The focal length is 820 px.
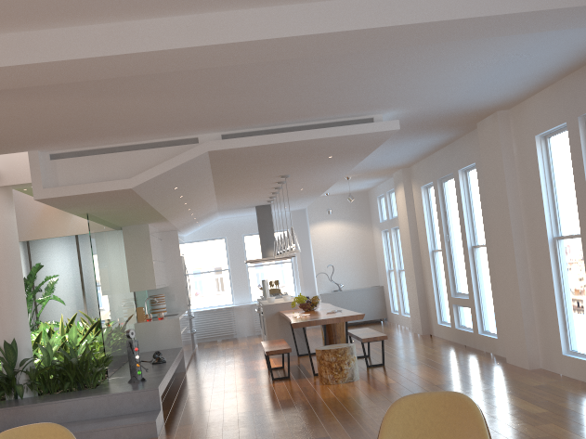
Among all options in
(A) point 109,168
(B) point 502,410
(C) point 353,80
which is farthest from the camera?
(A) point 109,168

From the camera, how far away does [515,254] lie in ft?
28.0

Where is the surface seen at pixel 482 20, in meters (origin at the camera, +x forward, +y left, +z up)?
(4.72, -1.07, 1.12)

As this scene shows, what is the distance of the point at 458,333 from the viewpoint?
11503 millimetres

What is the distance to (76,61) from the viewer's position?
4489 millimetres

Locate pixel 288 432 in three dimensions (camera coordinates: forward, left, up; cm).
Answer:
(680, 4, -178)

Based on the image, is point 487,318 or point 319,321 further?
point 487,318

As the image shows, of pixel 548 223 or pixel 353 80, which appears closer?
pixel 353 80

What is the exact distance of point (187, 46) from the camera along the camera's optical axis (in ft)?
14.7

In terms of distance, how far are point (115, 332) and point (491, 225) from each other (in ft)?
15.7

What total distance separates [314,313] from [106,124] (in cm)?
512

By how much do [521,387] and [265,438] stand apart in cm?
251

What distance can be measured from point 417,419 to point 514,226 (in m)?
5.25

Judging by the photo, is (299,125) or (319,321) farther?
(319,321)

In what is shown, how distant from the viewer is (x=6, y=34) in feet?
14.5

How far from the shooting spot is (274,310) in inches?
496

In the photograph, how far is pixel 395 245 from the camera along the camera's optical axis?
15305 millimetres

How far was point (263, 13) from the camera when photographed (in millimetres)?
4534

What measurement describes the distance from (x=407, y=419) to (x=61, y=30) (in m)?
2.70

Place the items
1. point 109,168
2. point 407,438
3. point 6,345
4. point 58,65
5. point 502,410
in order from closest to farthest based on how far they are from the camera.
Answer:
point 407,438 < point 58,65 < point 502,410 < point 109,168 < point 6,345

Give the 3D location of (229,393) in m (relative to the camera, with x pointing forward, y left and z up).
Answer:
(9.41, 0.73, -2.01)

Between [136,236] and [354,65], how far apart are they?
7.22 m

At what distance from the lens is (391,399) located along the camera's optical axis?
25.5 feet
